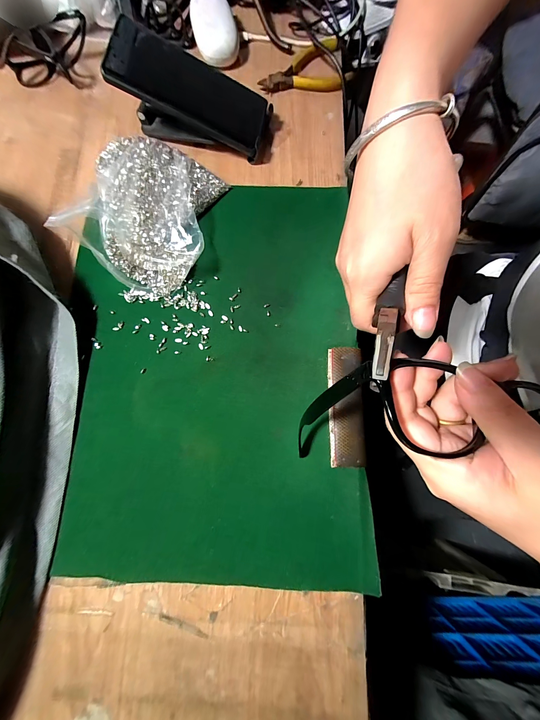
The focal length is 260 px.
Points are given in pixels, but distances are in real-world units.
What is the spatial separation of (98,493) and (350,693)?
28.4 cm

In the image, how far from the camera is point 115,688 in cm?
22.7

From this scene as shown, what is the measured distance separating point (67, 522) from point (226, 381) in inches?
7.81

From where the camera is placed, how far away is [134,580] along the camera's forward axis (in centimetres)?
24.1

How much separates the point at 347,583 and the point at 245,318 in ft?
0.885

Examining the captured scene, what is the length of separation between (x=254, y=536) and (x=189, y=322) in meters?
0.222

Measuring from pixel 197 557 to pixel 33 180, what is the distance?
0.469m

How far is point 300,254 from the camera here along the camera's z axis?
12.03 inches

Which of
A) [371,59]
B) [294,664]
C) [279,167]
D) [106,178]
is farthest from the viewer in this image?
[371,59]

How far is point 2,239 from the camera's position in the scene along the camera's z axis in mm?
250

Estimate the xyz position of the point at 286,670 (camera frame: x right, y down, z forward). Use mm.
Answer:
(14, 269, 228)

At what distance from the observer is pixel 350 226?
0.501 ft

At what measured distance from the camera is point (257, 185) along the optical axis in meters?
0.321

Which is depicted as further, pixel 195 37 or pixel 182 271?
pixel 195 37

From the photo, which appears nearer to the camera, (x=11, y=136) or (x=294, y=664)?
(x=294, y=664)

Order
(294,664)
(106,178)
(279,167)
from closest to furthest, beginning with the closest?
1. (294,664)
2. (106,178)
3. (279,167)

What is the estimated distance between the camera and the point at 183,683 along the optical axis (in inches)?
8.97

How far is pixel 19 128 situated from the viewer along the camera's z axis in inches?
13.35

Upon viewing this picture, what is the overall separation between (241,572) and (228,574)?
0.041ft

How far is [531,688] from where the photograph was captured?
1.328 feet

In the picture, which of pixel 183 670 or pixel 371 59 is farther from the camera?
pixel 371 59

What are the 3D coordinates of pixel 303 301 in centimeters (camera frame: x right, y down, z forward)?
(3.7, -6.5, 29.1)

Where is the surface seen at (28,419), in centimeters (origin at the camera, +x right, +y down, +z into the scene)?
(-22.6, 5.6, 24.6)
